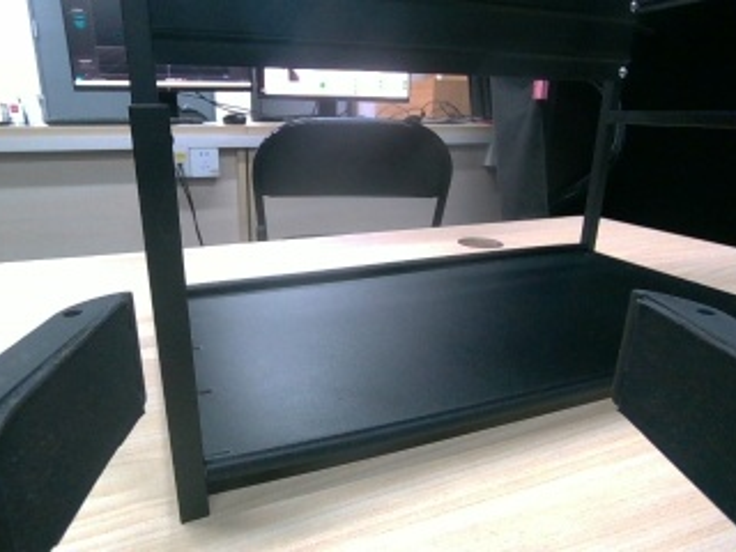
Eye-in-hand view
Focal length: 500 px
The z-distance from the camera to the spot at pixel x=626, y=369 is 96 mm.
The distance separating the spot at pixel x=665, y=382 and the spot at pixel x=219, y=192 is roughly 1548 mm.
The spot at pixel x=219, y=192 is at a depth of 1522 mm.
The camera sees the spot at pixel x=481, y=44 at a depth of 349 mm.
